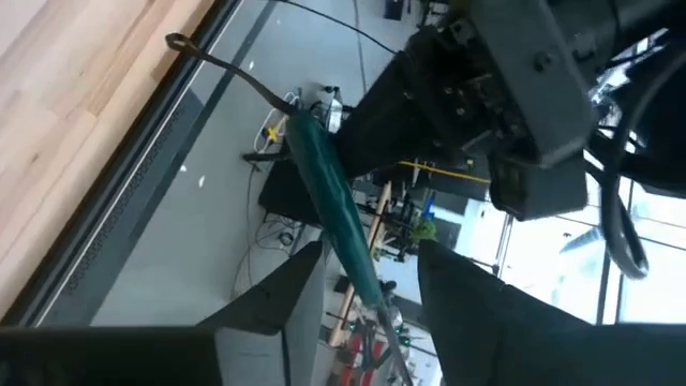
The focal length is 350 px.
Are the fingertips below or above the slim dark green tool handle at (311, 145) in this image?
below
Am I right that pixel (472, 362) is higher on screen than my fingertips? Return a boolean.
false
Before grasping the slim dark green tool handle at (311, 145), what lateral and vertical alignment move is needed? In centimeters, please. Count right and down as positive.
-2.3, -2.2
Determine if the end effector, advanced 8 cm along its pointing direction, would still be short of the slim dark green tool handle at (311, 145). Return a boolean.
false
